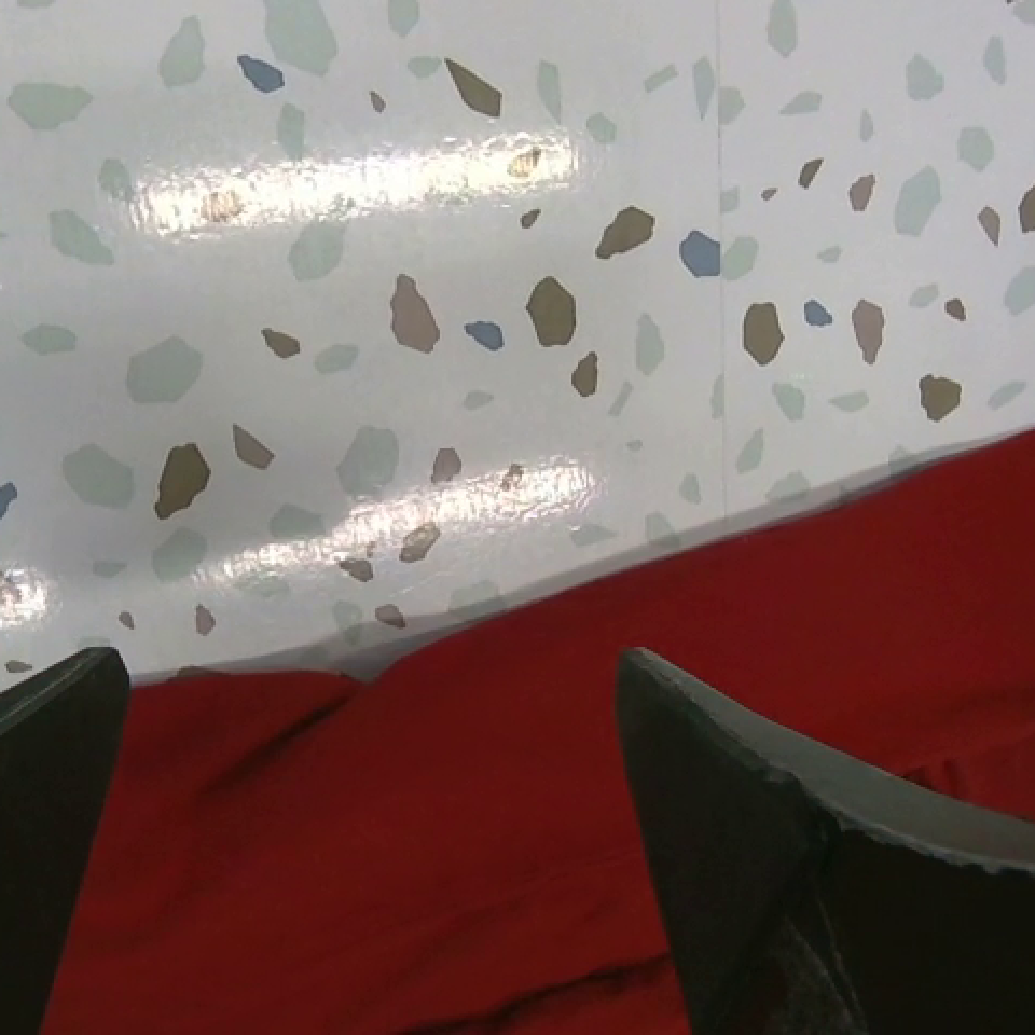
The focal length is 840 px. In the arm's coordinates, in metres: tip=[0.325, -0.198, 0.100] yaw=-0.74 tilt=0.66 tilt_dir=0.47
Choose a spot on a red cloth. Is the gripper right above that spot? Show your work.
Red cloth: pixel (406, 852)
Going straight down, the gripper lands at: (293, 543)
Gap right in the picture ≈ 0.032 m
Gap up in the picture ≈ -0.098 m
Picture right, in the arm's axes = (cos(yaw), sin(yaw)) = (cos(-0.74), sin(-0.74)) = (0.738, -0.674)
Picture up, in the arm's axes = (-sin(yaw), cos(yaw)) = (0.674, 0.738)
Move = gap right × picture right + gap up × picture up = 0.032 × (0.738, -0.674) + (-0.098) × (0.674, 0.738) = (-0.042, -0.094) m
Target = tip + move = (0.325, -0.198) + (-0.042, -0.094) = (0.283, -0.292) m
Length of the move = √((-0.042)² + (-0.094)²) = 0.103 m
Lined up (within 0.02 m)? 0.103 ≥ 0.02, so no
